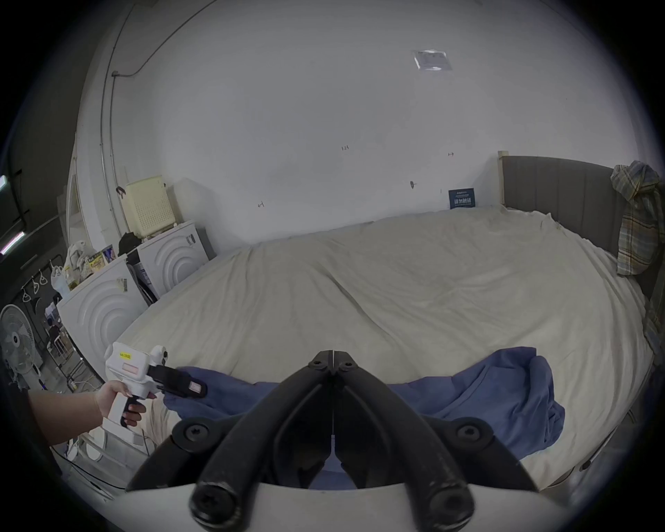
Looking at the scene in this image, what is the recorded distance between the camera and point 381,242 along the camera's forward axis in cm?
74.7

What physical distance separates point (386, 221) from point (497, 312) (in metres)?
0.790

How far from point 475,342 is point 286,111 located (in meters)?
1.369

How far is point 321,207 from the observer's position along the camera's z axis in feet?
3.898

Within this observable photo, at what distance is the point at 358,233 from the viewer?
942 millimetres

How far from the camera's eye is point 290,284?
2.011 feet

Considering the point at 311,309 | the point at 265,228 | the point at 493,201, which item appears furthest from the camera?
the point at 265,228

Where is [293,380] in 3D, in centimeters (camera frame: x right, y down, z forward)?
(-1.8, 5.2, 7.9)

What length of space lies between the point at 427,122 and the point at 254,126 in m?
1.066

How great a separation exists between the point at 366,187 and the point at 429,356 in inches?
39.83

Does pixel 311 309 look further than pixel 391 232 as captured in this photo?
No

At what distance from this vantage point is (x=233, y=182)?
1.212 metres

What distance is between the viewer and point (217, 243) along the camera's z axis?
1481 millimetres

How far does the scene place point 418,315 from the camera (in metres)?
0.365

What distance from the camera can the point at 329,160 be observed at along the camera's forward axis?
105.0 cm

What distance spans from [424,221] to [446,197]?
0.341 metres

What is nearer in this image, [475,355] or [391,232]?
[475,355]

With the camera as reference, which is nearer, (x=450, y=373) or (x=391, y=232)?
(x=450, y=373)

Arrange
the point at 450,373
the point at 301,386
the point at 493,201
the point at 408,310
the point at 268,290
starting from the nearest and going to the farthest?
the point at 301,386, the point at 450,373, the point at 408,310, the point at 268,290, the point at 493,201

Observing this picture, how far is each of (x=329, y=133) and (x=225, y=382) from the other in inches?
47.58

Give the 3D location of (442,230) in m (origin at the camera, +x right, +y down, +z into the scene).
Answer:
(0.451, -0.148, 0.720)

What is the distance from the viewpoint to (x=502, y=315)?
284 millimetres

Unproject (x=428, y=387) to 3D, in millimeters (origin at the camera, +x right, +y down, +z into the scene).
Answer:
(134, 168, 220)
